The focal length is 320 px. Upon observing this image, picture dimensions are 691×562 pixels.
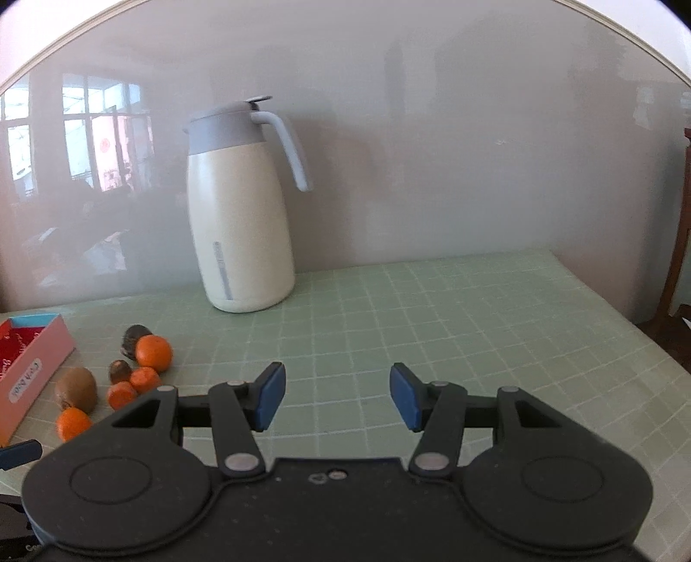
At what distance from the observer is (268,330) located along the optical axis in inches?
15.25

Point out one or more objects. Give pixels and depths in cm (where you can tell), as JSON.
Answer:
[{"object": "wooden chair", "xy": [680, 260]}, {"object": "green grid mat", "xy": [475, 324], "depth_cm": 35.7}]

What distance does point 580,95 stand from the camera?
407mm

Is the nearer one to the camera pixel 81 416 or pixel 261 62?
pixel 81 416

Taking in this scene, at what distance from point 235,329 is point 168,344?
94mm

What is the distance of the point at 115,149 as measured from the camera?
0.43 metres

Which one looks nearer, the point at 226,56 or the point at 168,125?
the point at 226,56

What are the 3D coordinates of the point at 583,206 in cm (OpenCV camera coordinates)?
(51.5, -18.4, 51.1)

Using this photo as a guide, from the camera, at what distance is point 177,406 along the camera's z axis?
79 mm

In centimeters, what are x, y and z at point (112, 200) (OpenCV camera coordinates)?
(-41.3, -17.1, 46.8)

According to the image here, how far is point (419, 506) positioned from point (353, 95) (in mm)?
511

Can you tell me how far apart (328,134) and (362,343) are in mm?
319

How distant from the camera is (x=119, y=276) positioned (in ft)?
1.74

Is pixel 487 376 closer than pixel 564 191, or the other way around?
pixel 487 376

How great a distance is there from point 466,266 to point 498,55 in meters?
0.39

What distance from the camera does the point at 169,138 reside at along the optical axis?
0.43m

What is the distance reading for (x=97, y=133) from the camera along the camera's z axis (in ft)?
1.34

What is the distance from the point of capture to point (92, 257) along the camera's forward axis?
51.0 centimetres
